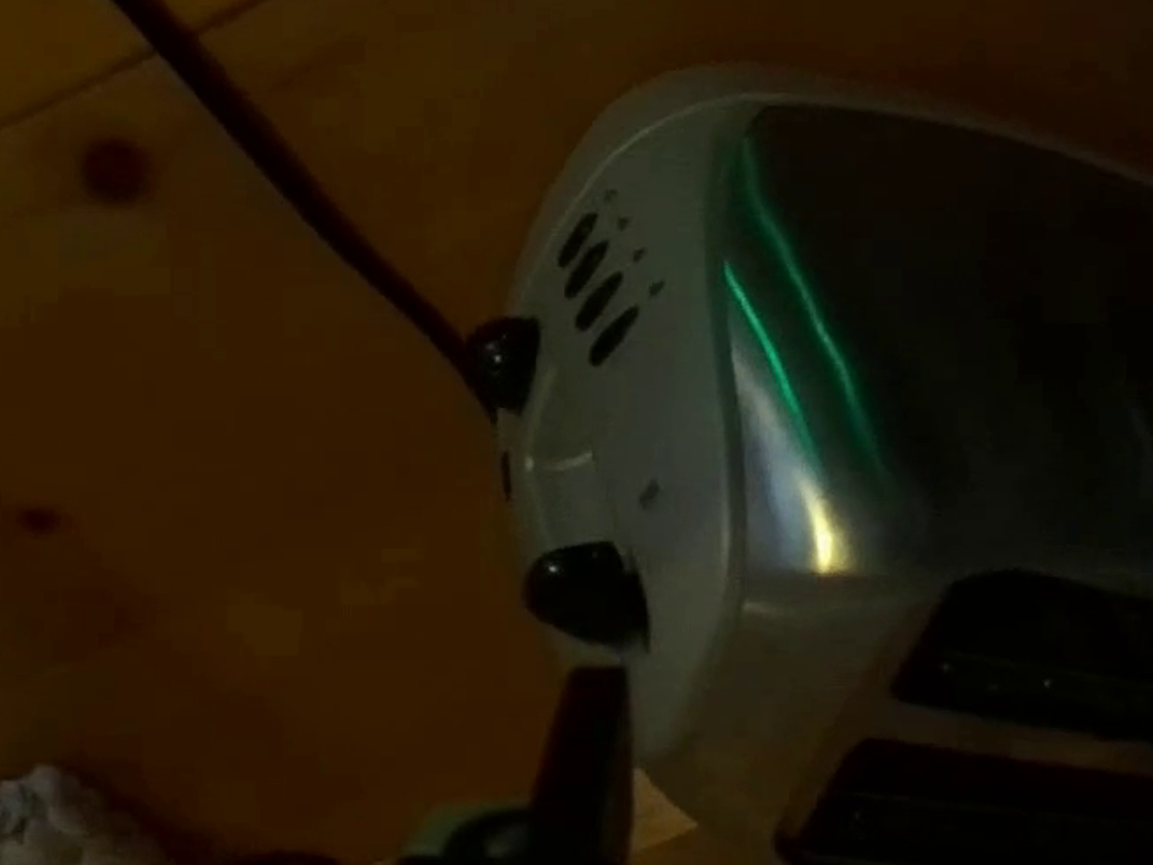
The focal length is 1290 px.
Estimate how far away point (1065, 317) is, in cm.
28.4
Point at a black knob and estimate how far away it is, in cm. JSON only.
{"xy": [505, 361], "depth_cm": 32.2}
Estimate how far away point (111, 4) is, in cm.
31.5
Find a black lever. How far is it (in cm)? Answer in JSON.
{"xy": [582, 591], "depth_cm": 26.3}
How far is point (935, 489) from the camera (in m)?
0.24
